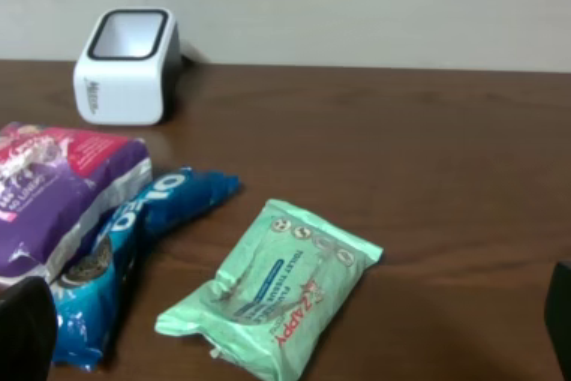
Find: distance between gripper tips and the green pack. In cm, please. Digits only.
17
